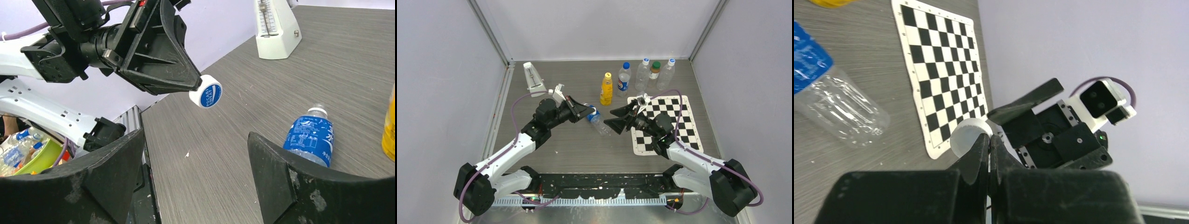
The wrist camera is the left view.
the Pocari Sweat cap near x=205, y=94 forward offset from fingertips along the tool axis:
5.0 centimeters
